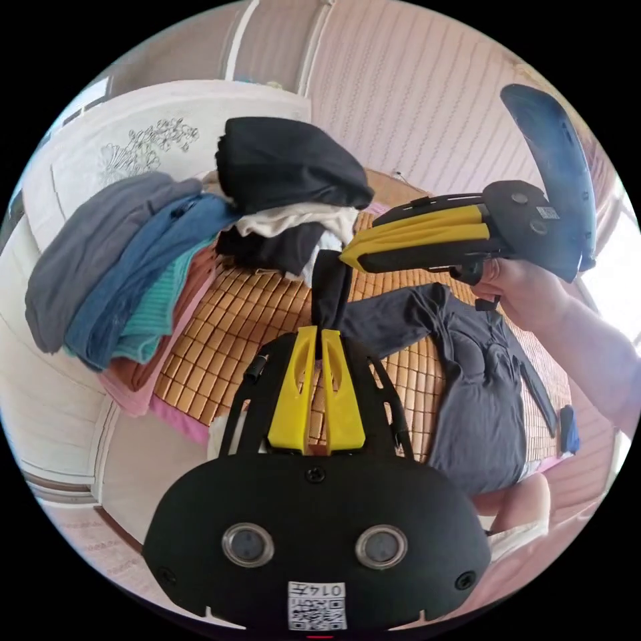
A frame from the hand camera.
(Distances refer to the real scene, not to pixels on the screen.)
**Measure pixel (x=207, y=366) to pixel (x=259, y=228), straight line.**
0.258m

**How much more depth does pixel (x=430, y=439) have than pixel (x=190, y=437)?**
0.060m

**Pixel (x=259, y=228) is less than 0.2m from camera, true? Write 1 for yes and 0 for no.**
0

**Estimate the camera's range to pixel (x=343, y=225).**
0.317m

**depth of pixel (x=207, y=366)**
0.298m

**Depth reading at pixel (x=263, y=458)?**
0.049m

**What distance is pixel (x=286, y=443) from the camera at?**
0.059m

